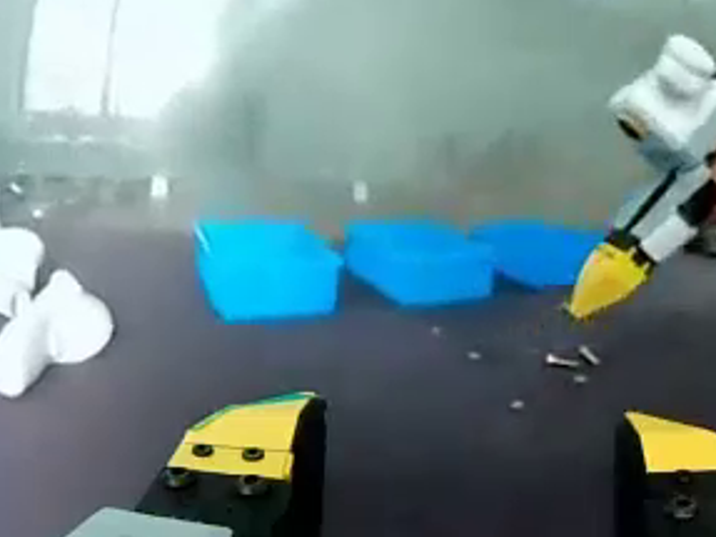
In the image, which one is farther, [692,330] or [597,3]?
[597,3]

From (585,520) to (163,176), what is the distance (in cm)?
66.0

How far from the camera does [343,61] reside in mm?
743

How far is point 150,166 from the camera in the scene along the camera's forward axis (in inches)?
27.29

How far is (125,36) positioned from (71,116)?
0.430 feet

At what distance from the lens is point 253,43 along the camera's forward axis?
0.692m

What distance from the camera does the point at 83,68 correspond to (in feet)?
2.045

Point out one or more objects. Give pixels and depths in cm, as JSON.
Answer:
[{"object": "dark table", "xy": [415, 453], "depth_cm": 29.0}]

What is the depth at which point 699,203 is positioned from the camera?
0.979ft

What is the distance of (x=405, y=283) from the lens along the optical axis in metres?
0.533

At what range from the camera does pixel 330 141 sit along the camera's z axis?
2.533 ft

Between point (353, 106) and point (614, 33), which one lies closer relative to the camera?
point (353, 106)

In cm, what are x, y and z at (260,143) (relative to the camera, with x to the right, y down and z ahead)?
(-14.3, -17.2, 73.7)

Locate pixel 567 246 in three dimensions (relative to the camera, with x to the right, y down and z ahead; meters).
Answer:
(0.254, -0.024, 0.611)

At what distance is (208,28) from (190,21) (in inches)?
1.11

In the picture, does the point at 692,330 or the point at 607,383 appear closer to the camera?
the point at 607,383

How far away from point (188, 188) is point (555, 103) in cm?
66.0

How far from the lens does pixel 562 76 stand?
88.6 centimetres
